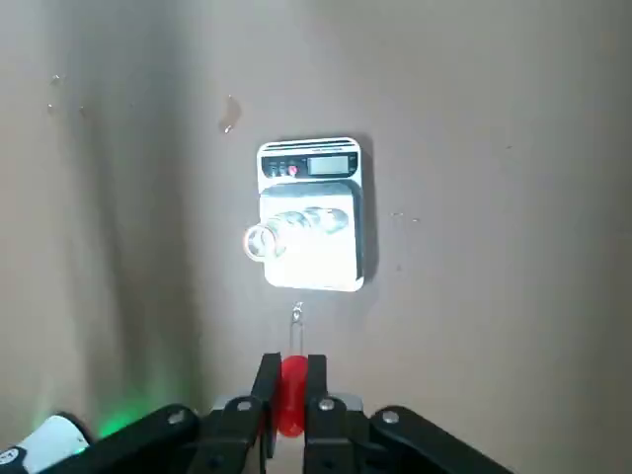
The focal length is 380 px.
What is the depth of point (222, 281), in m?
0.621
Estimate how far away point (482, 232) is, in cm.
47.1
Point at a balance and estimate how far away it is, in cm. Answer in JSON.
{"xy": [306, 241], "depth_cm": 52.1}
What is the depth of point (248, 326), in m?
0.620
